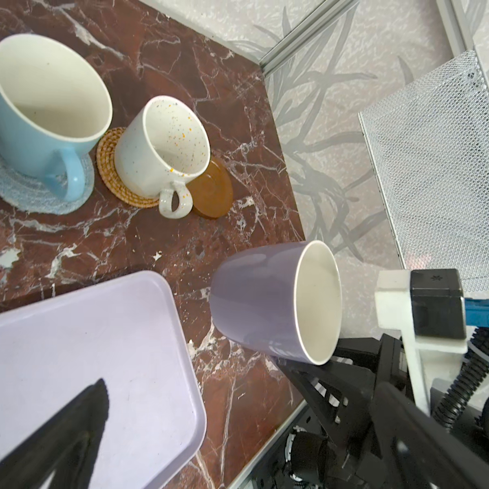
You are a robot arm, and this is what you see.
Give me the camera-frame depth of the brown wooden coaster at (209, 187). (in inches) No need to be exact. approx. 18 in
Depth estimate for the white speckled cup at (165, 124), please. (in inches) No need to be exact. approx. 14 in
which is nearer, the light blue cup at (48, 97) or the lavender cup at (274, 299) the lavender cup
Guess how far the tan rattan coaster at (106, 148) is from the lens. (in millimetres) approx. 353 mm
